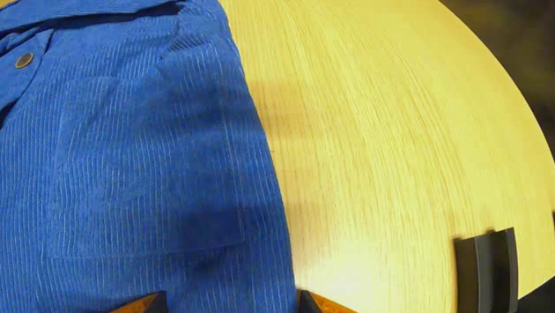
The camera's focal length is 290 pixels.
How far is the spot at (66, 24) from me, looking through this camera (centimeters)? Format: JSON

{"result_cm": 19.2}

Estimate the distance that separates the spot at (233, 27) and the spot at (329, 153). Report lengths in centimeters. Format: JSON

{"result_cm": 15.0}

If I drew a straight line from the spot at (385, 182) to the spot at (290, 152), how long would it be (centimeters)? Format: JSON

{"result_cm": 6.1}

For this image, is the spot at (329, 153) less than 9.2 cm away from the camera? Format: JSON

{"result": false}

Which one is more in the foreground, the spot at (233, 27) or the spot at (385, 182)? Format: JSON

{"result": "spot at (385, 182)"}

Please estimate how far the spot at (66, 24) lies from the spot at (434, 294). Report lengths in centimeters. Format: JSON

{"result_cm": 39.0}

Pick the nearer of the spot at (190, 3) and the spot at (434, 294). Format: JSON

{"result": "spot at (434, 294)"}

